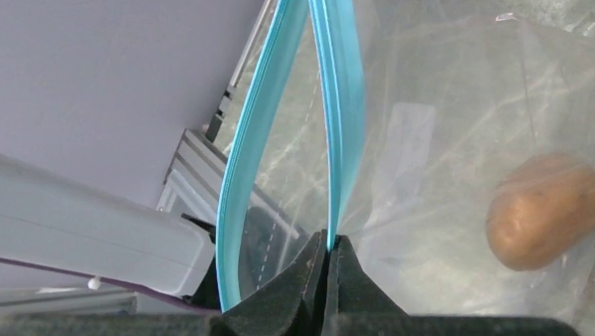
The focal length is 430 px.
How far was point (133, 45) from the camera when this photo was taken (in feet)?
1.875

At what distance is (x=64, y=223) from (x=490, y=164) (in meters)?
0.320

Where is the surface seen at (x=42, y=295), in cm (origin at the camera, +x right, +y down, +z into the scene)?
(-36.5, 18.5, 65.4)

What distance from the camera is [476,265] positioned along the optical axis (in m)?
0.353

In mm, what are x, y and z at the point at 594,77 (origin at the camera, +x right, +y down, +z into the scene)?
(228, -71, 309)

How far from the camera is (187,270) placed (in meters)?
0.355

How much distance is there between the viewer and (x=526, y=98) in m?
0.338

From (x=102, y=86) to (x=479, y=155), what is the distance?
46.3 cm

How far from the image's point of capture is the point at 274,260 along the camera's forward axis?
1.612 ft

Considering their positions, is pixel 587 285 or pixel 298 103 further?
pixel 298 103

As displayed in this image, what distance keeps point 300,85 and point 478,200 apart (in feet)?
0.846

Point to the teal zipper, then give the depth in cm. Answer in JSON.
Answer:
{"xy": [339, 100], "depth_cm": 12.1}

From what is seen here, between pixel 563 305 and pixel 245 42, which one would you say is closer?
pixel 563 305

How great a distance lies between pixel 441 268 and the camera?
0.377 meters

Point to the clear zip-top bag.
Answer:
[456,150]

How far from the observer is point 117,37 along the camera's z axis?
0.555m

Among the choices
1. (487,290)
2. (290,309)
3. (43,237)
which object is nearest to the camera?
(290,309)

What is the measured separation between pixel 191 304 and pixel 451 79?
29.7cm

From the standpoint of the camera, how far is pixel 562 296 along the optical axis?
0.303 metres
